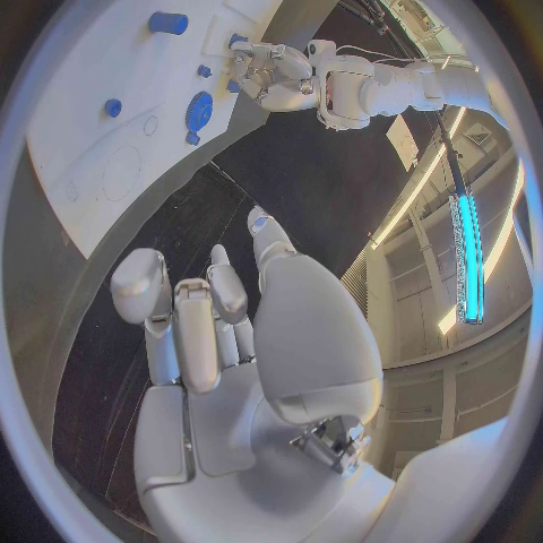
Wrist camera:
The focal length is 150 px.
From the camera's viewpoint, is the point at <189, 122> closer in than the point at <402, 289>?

yes

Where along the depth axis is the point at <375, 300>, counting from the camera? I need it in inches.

64.7 inches

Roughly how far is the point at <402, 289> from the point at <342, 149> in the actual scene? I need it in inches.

95.8 inches

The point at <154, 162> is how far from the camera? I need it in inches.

7.0 inches

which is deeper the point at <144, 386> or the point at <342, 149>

the point at <342, 149>

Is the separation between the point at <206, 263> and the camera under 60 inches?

yes

